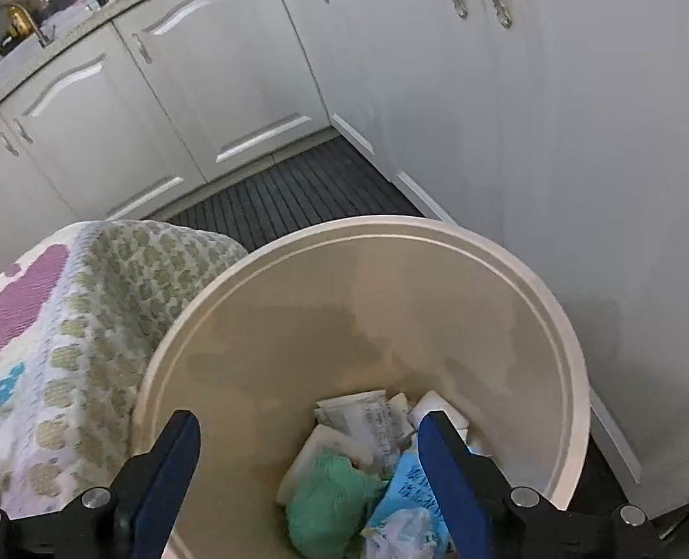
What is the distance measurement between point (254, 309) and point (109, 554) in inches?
10.02

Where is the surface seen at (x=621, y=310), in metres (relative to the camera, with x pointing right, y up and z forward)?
(0.289, -0.024, 0.339)

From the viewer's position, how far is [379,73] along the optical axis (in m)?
0.69

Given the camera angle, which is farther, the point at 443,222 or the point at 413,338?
the point at 413,338

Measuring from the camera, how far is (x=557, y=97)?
1.000 ft

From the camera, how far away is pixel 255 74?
1107 millimetres

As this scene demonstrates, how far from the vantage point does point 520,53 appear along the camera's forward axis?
31.6 centimetres

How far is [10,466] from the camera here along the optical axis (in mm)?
135

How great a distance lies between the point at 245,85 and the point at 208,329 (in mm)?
1077

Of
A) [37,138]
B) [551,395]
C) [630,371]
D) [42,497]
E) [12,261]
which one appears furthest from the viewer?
[12,261]

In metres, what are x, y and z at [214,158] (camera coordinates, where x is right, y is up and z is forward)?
(-0.426, 0.414, 1.243)

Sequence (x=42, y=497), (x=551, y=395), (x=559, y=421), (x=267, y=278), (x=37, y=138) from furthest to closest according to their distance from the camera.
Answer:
(x=37, y=138) > (x=267, y=278) > (x=551, y=395) > (x=559, y=421) > (x=42, y=497)

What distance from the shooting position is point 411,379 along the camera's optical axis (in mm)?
407

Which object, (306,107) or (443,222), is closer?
(443,222)

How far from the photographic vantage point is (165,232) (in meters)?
0.39

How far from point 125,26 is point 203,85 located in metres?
0.32

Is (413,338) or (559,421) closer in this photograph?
(559,421)

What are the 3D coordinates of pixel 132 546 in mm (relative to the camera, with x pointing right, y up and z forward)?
(-40, -51, 55)

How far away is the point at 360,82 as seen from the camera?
2.680 ft

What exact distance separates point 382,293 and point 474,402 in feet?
0.47

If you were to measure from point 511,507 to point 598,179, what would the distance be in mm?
341

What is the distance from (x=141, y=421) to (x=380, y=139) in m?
0.84

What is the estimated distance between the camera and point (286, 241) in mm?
292
